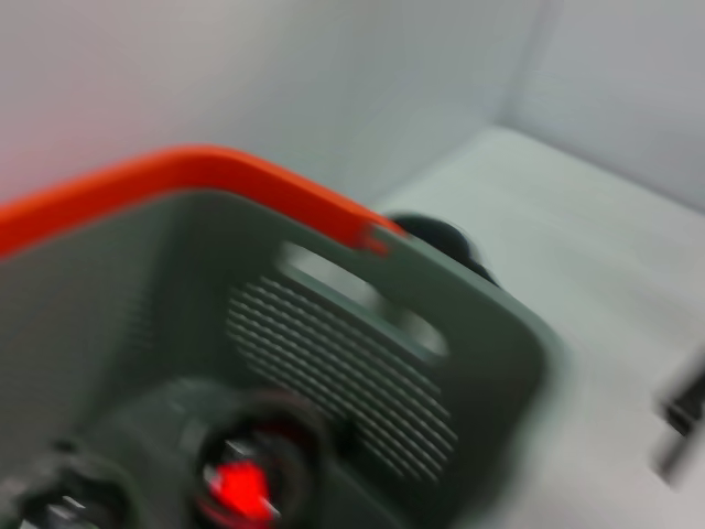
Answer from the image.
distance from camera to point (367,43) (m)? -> 0.524
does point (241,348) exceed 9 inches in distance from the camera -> yes
